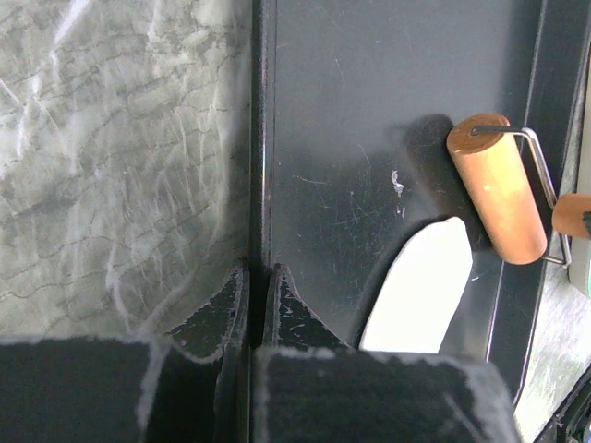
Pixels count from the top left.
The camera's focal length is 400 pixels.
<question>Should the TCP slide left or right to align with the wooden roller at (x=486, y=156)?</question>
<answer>Right.</answer>
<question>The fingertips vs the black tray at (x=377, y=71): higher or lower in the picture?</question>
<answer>Lower.</answer>
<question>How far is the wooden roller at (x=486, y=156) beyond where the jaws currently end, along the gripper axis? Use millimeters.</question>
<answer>~72 mm.</answer>
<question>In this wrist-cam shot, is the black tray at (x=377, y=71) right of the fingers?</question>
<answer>Yes.</answer>
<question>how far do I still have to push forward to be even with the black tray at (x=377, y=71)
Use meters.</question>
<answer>~0.083 m.</answer>
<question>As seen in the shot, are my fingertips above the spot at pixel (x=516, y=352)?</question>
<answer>Yes.</answer>
